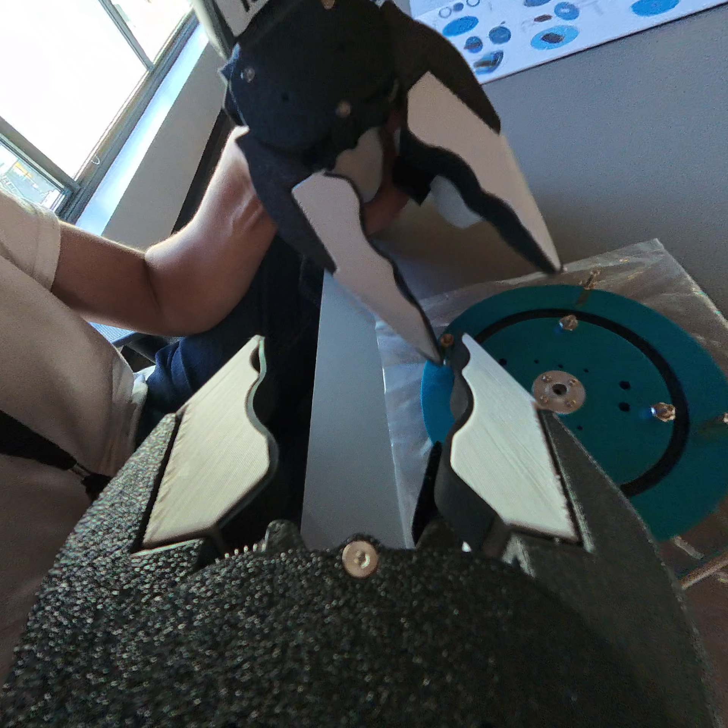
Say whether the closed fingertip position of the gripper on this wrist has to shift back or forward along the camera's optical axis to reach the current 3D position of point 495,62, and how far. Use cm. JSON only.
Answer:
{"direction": "forward", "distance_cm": 15.4}

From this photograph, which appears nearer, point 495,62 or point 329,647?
point 329,647

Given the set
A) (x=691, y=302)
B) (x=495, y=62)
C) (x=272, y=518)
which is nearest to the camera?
(x=272, y=518)

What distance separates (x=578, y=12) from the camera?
0.302 m

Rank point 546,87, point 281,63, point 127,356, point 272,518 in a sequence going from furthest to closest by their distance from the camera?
point 127,356
point 546,87
point 281,63
point 272,518

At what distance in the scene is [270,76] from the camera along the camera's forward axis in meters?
0.129

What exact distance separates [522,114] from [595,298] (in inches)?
8.54

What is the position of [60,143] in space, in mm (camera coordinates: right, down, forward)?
(-1476, -1074, 1485)

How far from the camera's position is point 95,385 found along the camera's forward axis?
0.304 m

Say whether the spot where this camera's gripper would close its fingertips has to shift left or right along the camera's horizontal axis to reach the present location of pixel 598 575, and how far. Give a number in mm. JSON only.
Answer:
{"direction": "right", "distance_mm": 41}

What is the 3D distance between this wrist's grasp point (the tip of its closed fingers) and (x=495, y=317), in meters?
0.072

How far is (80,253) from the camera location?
0.280m

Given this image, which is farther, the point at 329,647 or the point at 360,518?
the point at 360,518

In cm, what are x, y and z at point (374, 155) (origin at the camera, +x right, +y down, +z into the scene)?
(0.5, -10.8, 15.8)

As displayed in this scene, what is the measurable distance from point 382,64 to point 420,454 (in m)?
0.179

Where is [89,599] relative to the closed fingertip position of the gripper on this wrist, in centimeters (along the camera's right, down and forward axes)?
(-4.4, 5.4, -10.2)

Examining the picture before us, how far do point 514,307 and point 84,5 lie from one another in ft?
9.565

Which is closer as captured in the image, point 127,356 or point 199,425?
point 199,425

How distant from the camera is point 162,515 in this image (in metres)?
0.062

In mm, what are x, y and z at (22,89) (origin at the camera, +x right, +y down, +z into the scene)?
(-1523, -1224, 1361)

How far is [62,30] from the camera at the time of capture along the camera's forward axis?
154.4 cm

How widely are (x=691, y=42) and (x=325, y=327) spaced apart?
0.374 metres

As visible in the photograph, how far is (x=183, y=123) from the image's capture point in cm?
185.7

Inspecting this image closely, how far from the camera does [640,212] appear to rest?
0.193 meters

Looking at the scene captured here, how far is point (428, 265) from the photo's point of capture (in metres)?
0.221

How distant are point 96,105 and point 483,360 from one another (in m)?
2.580

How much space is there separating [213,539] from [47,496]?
30.2 cm
